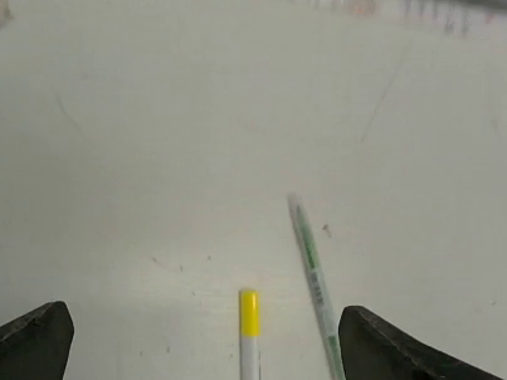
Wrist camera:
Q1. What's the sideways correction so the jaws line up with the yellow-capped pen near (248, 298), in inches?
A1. right: 0.9 in

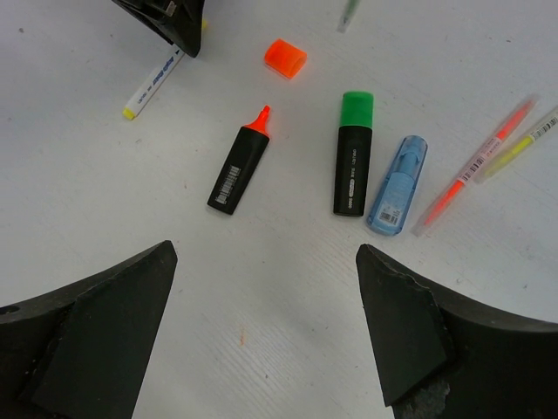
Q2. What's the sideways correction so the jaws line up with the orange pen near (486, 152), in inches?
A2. right: 6.7 in

